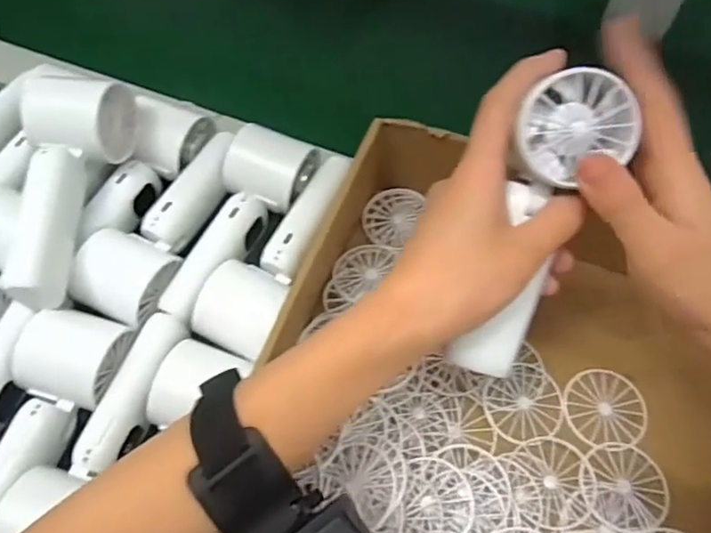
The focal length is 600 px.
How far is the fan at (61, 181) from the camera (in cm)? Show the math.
Edges: (82, 77), (55, 309)
Actual size ≈ 15.1 cm
Size in pixels = √((82 - 55)² + (309 - 77)²) = 234 px
Depth = focal length × actual size / size in pixels = 600 × 15.1 / 234 = 38.7 cm
